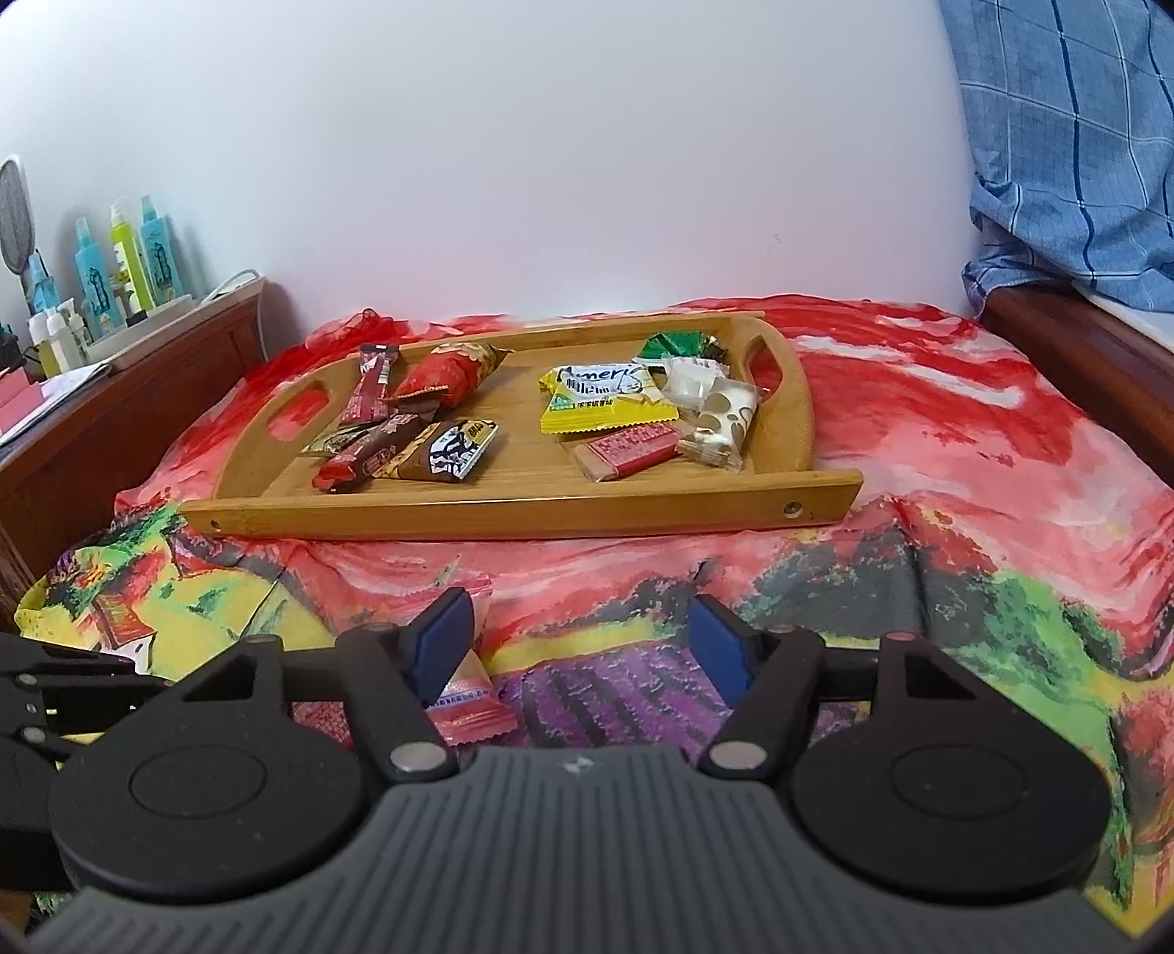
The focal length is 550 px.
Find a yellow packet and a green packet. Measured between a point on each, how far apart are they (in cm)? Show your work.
Yellow packet: at (588, 395), depth ≈ 32.2 cm
Green packet: at (670, 343), depth ≈ 36.3 cm
Difference in the image plane ≈ 7.0 cm
Depth difference = 36.3 - 32.2 = 4.1 cm
Straight-line distance = sqrt(difference in the image plane^2 + depth difference^2) = sqrt(7.0^2 + 4.1^2) = 8.1 cm
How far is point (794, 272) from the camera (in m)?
0.584
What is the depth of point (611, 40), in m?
0.473
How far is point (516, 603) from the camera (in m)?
0.222
